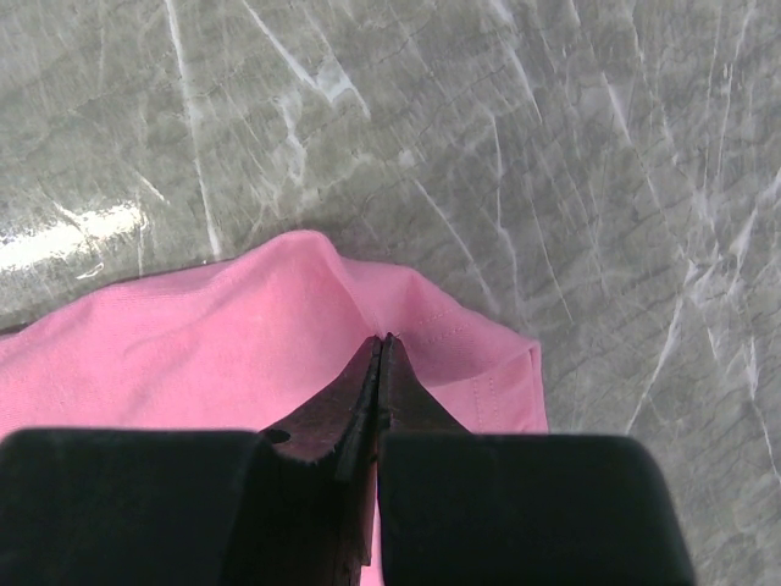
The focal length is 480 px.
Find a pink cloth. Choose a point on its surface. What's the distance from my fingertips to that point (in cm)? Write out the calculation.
Where the fingertips would meet: pixel (382, 350), depth ≈ 14.9 cm
Pink cloth: pixel (226, 344), depth ≈ 15.2 cm
Forward = object depth - fingertip depth = 15.2 - 14.9 = 0.3 cm
Right of the fingertips ≈ -5.0 cm
Down from the fingertips ≈ -0.1 cm
Distance = sqrt(forward^2 + right^2 + down^2) = sqrt(0.3^2 + (-5.0)^2 + (-0.1)^2) = 5.0 cm
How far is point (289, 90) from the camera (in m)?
0.139
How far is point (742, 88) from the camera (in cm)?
17.7
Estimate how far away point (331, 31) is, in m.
0.138
